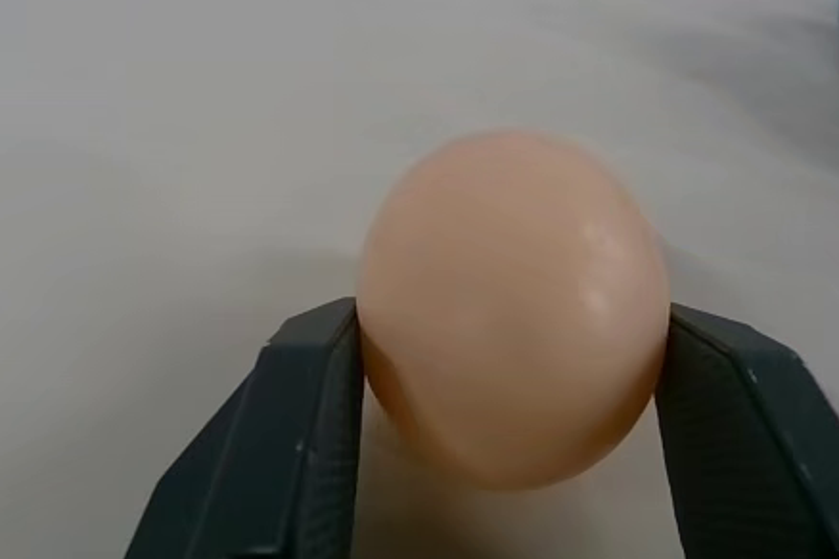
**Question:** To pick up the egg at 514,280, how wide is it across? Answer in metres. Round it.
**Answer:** About 0.04 metres, judging by the image.

